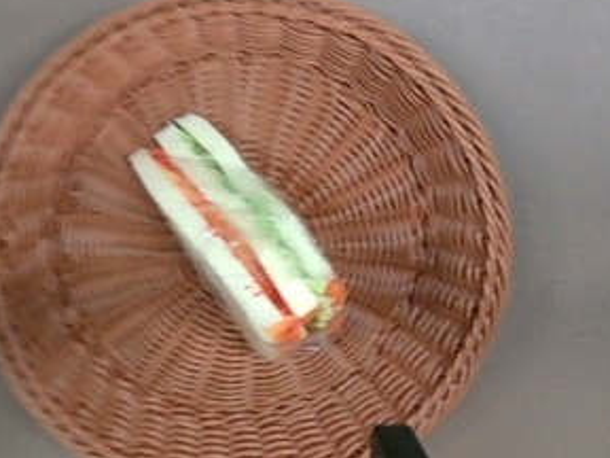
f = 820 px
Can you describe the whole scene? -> A round, reddish-brown woven basket sits on a plain grey surface. Inside it is a white-bread sandwich in clear wrapping, with red, orange and green fillings showing. A small dark object pokes in at the bottom edge of the view.
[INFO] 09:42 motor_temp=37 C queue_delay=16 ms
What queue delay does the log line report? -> 16 ms
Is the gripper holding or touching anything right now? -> No, it doesn't appear to be holding or touching anything.
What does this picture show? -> It shows a wrapped white-bread sandwich with red and green fillings lying in a round brown wicker basket.
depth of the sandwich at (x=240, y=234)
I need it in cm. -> 39.6 cm
